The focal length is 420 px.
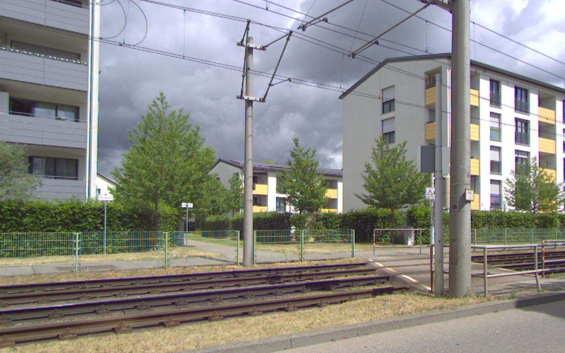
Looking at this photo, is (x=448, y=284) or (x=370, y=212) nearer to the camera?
(x=448, y=284)

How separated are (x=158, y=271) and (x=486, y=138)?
3353 cm

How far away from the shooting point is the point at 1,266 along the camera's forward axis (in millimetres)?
10841

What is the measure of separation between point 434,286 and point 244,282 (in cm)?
434

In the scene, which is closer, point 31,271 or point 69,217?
point 31,271

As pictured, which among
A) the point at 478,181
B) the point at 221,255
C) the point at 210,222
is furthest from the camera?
the point at 210,222

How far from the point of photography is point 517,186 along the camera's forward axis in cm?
3480

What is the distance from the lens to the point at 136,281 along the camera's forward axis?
8.91m

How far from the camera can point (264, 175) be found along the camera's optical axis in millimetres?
55561

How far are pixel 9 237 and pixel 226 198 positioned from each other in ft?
95.2

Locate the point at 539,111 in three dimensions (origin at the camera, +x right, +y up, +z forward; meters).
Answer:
(23.82, 5.73, 41.97)

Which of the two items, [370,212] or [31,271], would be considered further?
[370,212]

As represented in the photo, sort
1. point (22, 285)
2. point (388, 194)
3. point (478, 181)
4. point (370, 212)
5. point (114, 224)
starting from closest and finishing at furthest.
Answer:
point (22, 285) → point (114, 224) → point (388, 194) → point (370, 212) → point (478, 181)

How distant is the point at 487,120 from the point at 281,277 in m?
32.3

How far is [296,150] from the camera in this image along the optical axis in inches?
1081

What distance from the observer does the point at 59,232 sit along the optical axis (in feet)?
51.3

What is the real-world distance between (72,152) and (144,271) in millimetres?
13138

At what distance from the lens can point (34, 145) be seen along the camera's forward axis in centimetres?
2023

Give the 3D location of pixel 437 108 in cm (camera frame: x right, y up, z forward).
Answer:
(291, 122, 836)

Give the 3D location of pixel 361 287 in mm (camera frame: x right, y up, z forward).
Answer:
(1609, -2187, 8627)

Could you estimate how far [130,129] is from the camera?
23.8 m

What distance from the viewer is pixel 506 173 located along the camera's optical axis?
1504 inches

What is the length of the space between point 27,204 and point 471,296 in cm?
1481
